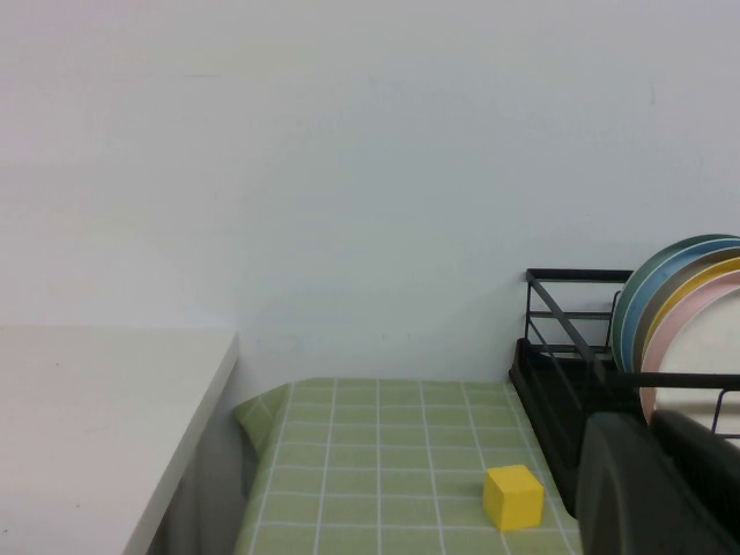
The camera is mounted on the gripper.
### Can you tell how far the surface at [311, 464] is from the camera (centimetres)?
About 64.7 cm.

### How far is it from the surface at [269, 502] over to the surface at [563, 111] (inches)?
Around 19.1 in.

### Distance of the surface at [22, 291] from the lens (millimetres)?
Roughly 811 mm from the viewpoint.

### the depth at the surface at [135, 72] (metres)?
Depth: 0.727 m.

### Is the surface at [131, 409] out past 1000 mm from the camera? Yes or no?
No

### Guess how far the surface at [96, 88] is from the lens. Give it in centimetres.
73.4 cm from the camera.

